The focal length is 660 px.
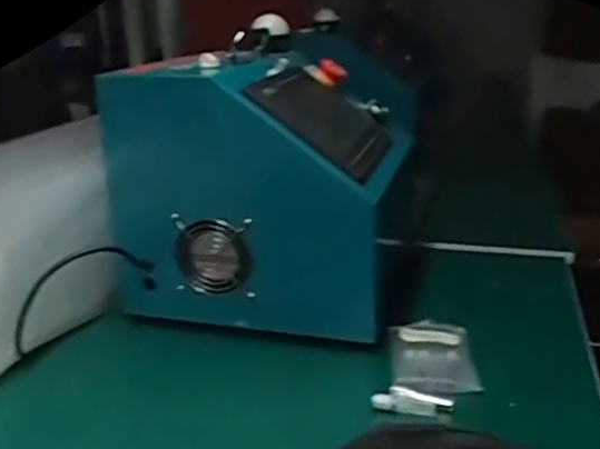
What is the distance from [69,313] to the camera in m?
0.71

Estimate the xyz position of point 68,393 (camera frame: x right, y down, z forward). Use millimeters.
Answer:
(-232, 170, 663)

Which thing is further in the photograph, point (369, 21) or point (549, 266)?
point (369, 21)

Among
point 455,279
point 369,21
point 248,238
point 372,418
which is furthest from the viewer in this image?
point 369,21

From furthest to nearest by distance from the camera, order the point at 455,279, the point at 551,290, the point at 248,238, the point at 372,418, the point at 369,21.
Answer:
the point at 369,21
the point at 455,279
the point at 551,290
the point at 248,238
the point at 372,418

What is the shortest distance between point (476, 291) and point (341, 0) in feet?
2.98

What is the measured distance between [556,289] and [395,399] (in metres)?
0.36

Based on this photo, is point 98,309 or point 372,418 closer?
point 372,418

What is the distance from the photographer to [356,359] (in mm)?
674

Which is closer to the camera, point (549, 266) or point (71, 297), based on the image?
point (71, 297)

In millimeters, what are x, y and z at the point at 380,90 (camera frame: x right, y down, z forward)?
(147, -246, 1216)

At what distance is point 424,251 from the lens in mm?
952

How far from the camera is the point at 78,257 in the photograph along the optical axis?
688mm

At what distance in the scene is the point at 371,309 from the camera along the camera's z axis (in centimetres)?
66.4

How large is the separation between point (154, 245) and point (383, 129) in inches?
12.35

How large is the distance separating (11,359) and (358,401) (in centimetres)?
34.0

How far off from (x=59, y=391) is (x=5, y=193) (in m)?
0.20

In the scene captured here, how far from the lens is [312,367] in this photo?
2.226 feet

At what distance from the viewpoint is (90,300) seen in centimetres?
72.4

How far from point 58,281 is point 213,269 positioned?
6.19 inches

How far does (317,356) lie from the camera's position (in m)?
0.69

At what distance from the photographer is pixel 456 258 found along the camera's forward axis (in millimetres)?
953

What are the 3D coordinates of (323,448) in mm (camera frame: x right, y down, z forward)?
(21, 202, 599)
